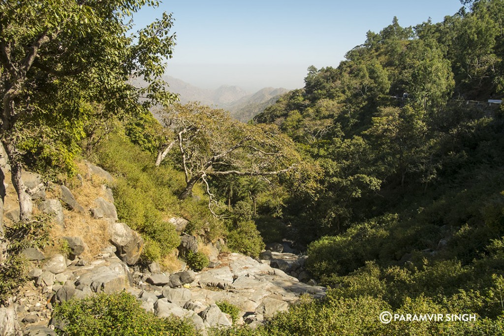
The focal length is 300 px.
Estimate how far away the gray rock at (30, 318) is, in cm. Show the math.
Endpoints: (21, 320), (38, 317)
Real size ≈ 40.8 cm
Apparent size = sqrt((38 - 21)^2 + (320 - 317)^2) = 17 px
Distance from the camera = focal length * real size / apparent size = 300 * 40.8 / 17 = 720.0 cm
